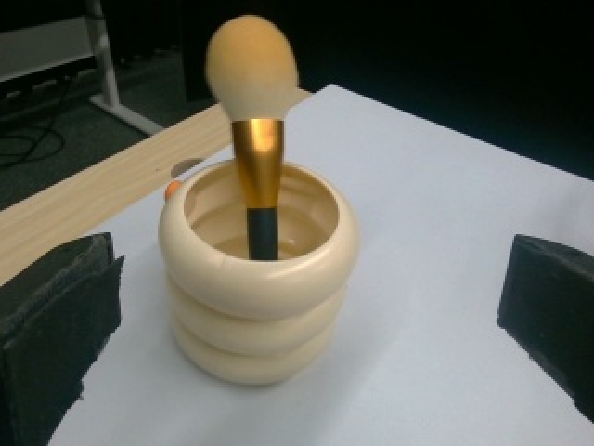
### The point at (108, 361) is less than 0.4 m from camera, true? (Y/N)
Y

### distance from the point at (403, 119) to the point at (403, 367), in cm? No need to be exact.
33 cm

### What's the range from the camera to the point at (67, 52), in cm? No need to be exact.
155 cm

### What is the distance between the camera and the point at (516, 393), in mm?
258 mm

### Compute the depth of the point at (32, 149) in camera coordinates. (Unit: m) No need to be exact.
1.51 m

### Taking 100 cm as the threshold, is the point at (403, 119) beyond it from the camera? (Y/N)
N

